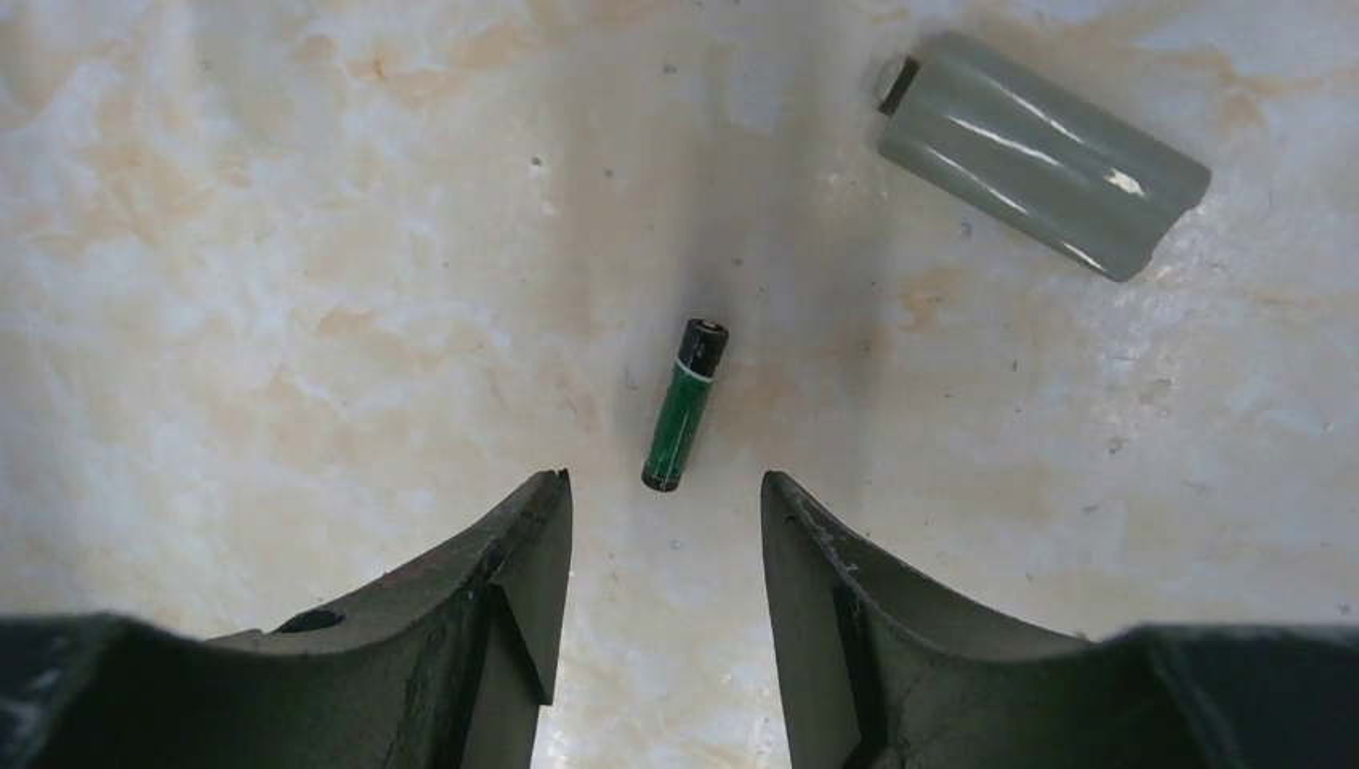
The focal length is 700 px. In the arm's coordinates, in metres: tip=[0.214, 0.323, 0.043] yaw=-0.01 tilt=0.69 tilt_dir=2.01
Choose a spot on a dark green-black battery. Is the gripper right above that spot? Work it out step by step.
Dark green-black battery: pixel (705, 335)
Where the gripper would land: (692, 452)
Gap right in the image ≈ 0.004 m
Gap up in the image ≈ 0.029 m
Image right, in the arm's axes = (cos(yaw), sin(yaw)) = (cos(-0.01), sin(-0.01)) = (1.000, -0.010)
Image up, in the arm's axes = (-sin(yaw), cos(yaw)) = (0.010, 1.000)
Move = gap right * image right + gap up * image up = 0.004 * (1.000, -0.010) + 0.029 * (0.010, 1.000) = (0.004, 0.029) m
Target = tip + move = (0.214, 0.323) + (0.004, 0.029) = (0.218, 0.352) m
Distance to move = sqrt(0.004^2 + 0.029^2) = 0.029 m
Lined up (within 0.02 m)? 0.029 >= 0.02, so no
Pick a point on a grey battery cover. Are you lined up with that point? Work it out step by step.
Grey battery cover: pixel (992, 135)
Where the gripper would land: (692, 452)
Gap right in the image ≈ 0.059 m
Gap up in the image ≈ 0.072 m
Image right, in the arm's axes = (cos(yaw), sin(yaw)) = (cos(-0.01), sin(-0.01)) = (1.000, -0.010)
Image up, in the arm's axes = (-sin(yaw), cos(yaw)) = (0.010, 1.000)
Move = gap right * image right + gap up * image up = 0.059 * (1.000, -0.010) + 0.072 * (0.010, 1.000) = (0.060, 0.071) m
Target = tip + move = (0.214, 0.323) + (0.060, 0.071) = (0.274, 0.394) m
Distance to move = sqrt(0.060^2 + 0.071^2) = 0.093 m
Lined up (within 0.02 m)? 0.093 >= 0.02, so no
